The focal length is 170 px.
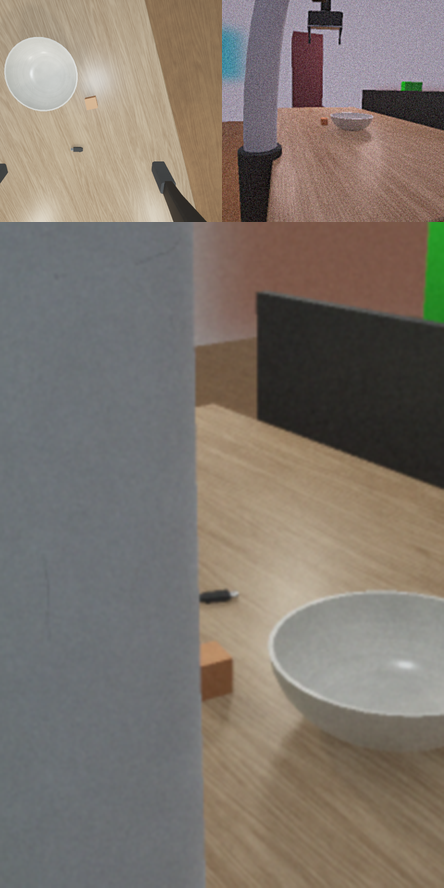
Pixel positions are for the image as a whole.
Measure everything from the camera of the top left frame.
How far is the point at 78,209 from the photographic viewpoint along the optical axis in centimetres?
51.9

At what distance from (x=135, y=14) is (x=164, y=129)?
0.974 ft

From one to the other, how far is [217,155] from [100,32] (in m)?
1.42

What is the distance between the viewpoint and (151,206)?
53.3 cm

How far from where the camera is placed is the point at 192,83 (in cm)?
125.9

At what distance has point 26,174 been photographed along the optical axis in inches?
18.93

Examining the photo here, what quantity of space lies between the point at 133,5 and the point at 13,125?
0.42 meters

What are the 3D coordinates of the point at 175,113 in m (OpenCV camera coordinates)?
(0.473, 0.022, 1.304)

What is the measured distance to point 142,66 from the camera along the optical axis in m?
0.43

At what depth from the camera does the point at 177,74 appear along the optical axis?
4.061ft

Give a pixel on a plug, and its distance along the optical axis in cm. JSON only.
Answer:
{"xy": [77, 149], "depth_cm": 46.7}

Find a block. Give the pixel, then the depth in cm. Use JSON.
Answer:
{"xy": [91, 103], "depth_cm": 41.9}

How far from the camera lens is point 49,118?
0.45 meters

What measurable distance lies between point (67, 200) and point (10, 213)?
0.588 feet

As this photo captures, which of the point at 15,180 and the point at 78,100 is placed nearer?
the point at 78,100

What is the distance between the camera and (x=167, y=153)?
0.49 m

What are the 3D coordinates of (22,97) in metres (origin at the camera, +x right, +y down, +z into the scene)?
(-0.209, -0.033, 0.395)

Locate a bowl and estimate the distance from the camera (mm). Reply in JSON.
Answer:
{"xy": [40, 74], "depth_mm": 417}

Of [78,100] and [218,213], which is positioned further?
[218,213]

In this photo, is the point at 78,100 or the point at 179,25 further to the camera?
the point at 179,25
